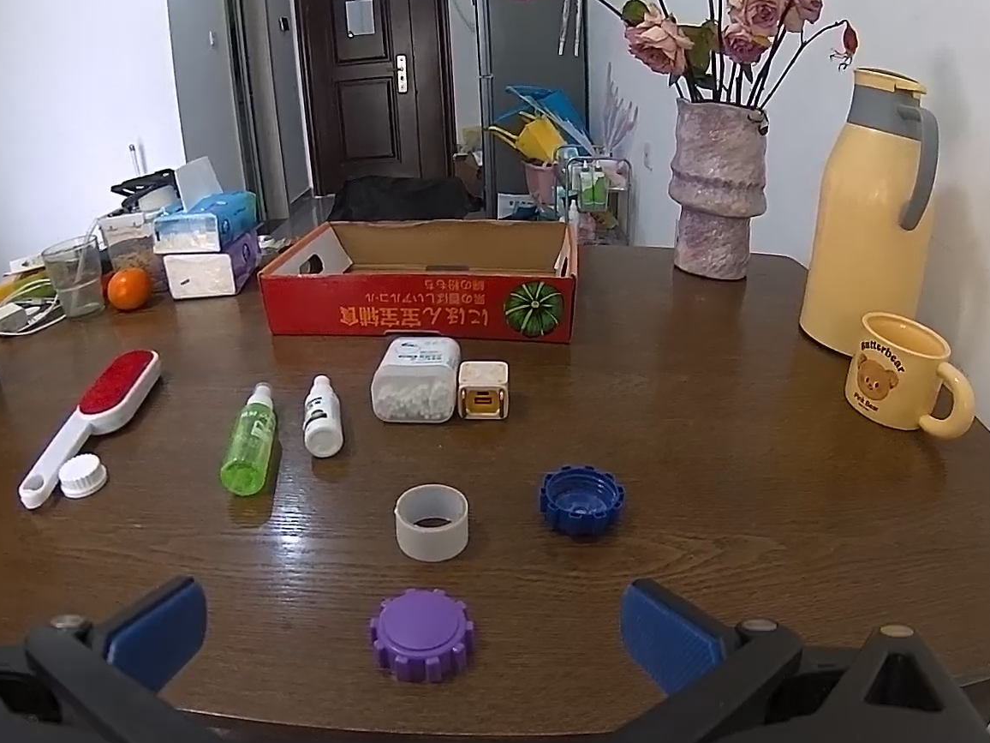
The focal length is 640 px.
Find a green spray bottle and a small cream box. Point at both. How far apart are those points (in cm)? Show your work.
Green spray bottle: at (250, 440), depth ≈ 45.4 cm
Small cream box: at (483, 388), depth ≈ 49.7 cm
Gap in the image plane ≈ 17.7 cm
Depth gap = 49.7 - 45.4 = 4.3 cm
Distance = √(gap in the image plane² + depth gap²) = √(17.7² + 4.3²) = 18.2 cm
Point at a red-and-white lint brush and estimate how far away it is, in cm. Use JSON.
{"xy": [92, 415], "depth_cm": 51.7}
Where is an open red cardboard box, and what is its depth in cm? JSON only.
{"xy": [418, 308], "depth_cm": 63.4}
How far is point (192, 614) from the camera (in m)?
0.118
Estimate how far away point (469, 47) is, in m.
4.240
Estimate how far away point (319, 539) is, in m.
0.405
